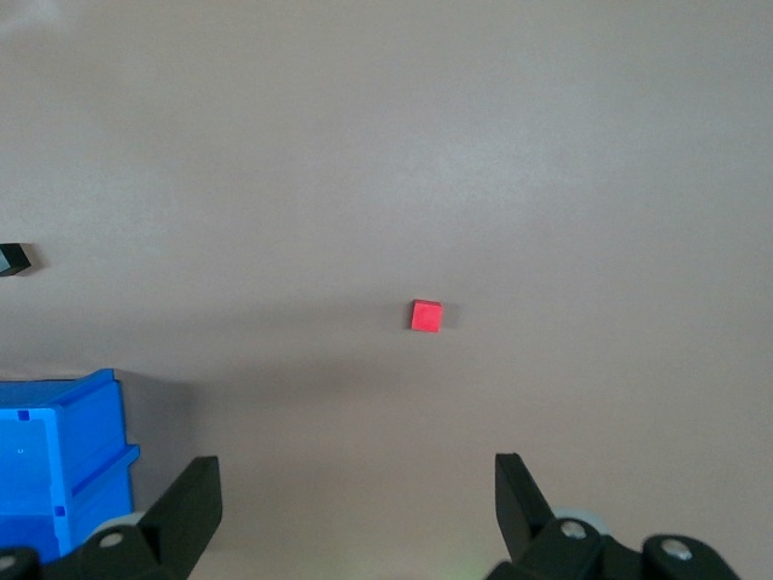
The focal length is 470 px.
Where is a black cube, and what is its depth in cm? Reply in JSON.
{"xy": [13, 259], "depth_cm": 63.6}
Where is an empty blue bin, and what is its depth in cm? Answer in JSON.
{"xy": [60, 459], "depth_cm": 52.2}
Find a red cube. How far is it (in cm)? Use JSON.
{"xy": [425, 314], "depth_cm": 61.2}
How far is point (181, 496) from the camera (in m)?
0.12
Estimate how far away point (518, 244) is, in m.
0.62
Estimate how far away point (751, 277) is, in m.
0.61
